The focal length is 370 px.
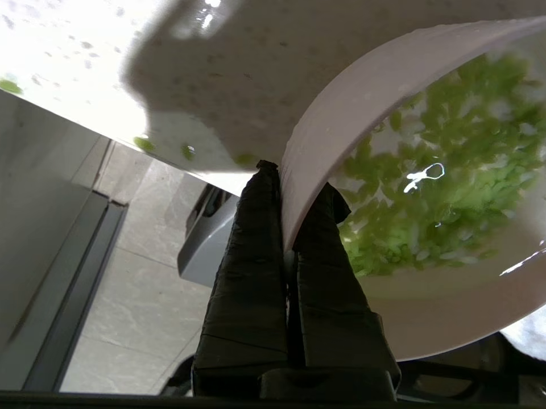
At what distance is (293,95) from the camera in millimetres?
145

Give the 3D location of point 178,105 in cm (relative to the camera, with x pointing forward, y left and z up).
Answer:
(14.1, 3.6, 3.8)

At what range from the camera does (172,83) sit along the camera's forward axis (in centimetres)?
13.6

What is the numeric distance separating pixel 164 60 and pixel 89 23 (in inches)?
1.04

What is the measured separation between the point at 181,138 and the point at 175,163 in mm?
12

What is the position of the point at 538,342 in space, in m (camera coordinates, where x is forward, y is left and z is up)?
(0.273, -0.187, -0.098)

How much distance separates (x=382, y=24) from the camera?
0.438ft

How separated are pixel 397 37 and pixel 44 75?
128 mm

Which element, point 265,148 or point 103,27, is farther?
point 265,148

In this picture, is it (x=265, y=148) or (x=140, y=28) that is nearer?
(x=140, y=28)

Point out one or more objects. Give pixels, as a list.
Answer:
- green grains [448,171]
- bowl [448,295]

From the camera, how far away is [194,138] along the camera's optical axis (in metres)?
0.150

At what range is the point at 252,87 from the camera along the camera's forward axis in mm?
141

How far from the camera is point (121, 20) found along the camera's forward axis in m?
0.121

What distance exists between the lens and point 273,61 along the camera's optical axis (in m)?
0.136

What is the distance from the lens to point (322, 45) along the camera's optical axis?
0.135m

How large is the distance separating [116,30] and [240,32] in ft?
0.138
